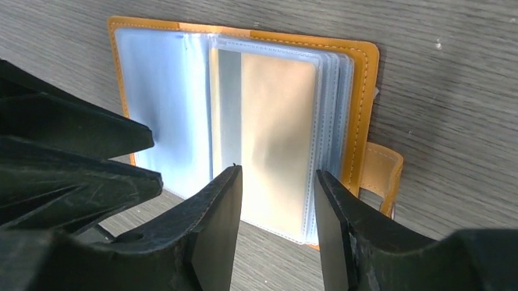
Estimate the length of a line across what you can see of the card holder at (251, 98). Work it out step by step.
Physical size ≈ 9.7 cm
Opposite edges: (242, 219), (262, 31)
Size in the image = √((262 − 242)² + (219 − 31)²) = 189 px
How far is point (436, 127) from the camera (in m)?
0.127
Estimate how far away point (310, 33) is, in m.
0.142
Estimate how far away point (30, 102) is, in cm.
15.6
